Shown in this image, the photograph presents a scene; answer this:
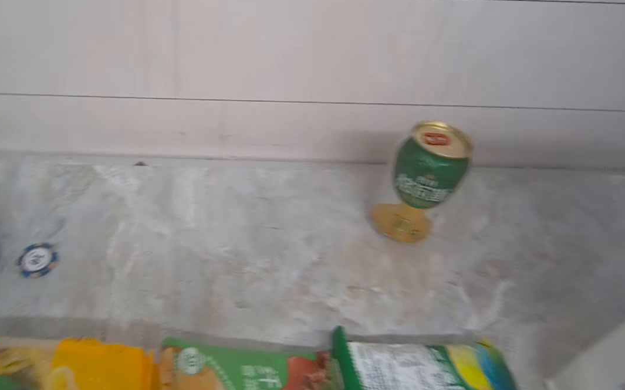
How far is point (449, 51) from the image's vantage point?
1.708 ft

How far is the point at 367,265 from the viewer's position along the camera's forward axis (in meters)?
0.449

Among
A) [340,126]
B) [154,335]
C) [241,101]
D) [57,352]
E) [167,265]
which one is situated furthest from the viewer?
[340,126]

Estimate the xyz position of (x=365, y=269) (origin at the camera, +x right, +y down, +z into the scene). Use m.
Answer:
(0.048, 0.073, 0.445)

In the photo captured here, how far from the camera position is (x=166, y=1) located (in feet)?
1.287

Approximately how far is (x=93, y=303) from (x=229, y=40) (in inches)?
11.96

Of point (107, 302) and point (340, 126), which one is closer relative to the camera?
point (107, 302)

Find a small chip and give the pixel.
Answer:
(37, 259)

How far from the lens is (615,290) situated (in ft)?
1.674

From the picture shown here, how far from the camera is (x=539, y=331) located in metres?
0.448

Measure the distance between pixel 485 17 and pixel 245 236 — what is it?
34.9cm

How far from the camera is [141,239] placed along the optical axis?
1.299ft

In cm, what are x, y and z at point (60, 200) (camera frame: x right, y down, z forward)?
(-29.3, 0.7, 40.2)

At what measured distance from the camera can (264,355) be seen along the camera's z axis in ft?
1.052

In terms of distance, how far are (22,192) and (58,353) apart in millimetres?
244

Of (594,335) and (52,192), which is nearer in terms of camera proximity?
(52,192)

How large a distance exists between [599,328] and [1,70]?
68.0cm

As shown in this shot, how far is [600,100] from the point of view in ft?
2.037
